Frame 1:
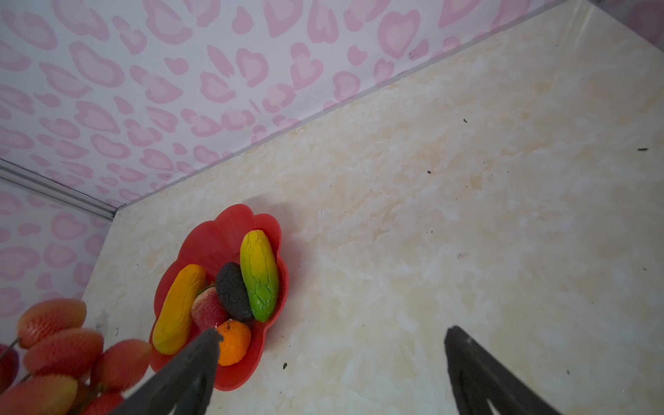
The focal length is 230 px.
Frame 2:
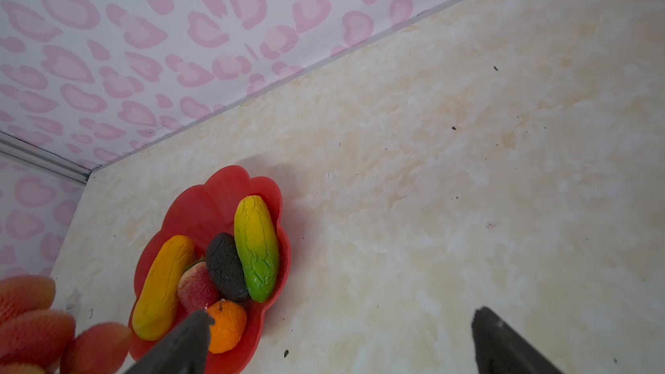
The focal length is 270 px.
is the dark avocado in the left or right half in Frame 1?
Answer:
left
